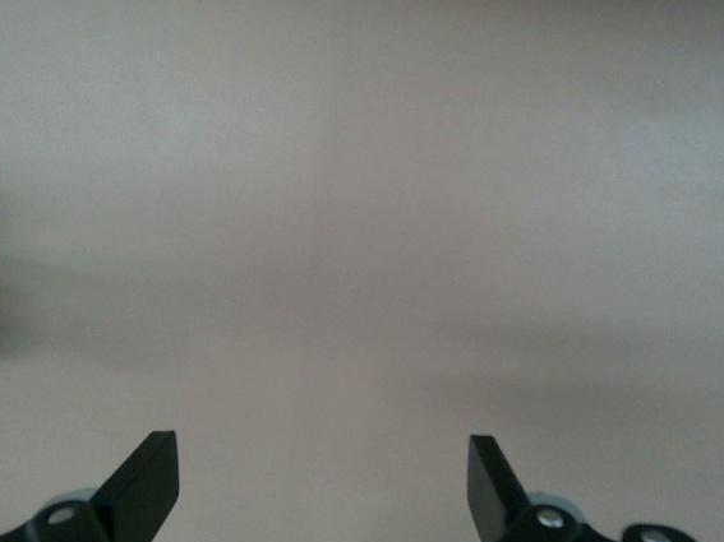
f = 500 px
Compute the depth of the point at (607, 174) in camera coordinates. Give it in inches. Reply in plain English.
Along the camera's viewing axis, the point at (607, 174) is 21.6 in out.

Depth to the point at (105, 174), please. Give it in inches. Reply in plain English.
The depth of the point at (105, 174) is 21.9 in.

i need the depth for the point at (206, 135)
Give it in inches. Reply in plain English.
The point at (206, 135) has a depth from the camera of 21.6 in.

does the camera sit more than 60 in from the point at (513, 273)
no

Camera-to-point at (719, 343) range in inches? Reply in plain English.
Relative to the camera, the point at (719, 343) sits at a depth of 22.7 in.

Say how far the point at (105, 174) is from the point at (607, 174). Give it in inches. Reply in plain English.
The estimated distance from the point at (607, 174) to the point at (105, 174) is 22.3 in.

